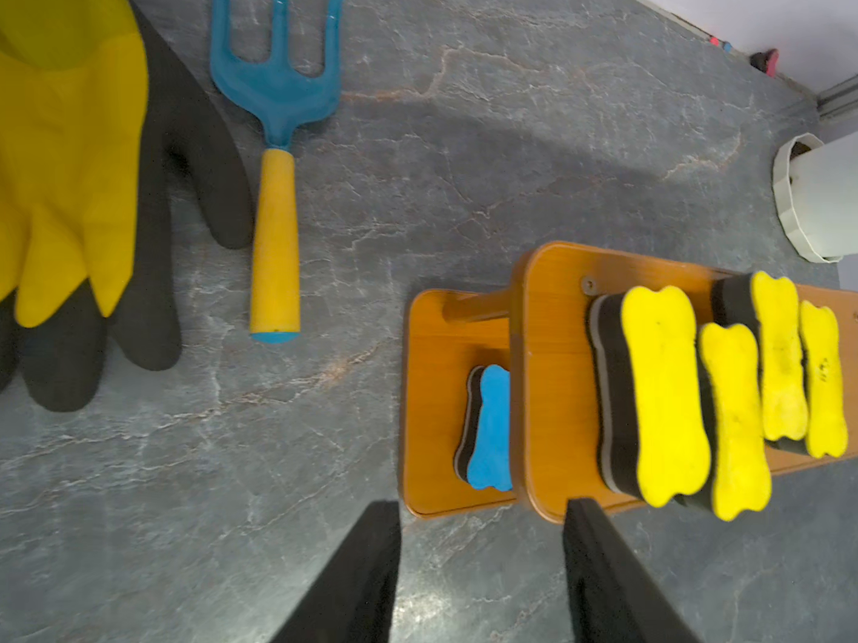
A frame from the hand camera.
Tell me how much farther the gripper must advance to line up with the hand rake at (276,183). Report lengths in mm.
167 millimeters
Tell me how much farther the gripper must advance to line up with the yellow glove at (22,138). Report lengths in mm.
130 millimeters
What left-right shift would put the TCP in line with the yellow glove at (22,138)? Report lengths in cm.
left 20.4 centimeters
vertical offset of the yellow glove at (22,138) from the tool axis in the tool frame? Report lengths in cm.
up 6.2 centimeters
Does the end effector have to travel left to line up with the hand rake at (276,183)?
yes
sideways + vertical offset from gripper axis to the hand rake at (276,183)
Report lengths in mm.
left 111 millimeters / up 35 millimeters
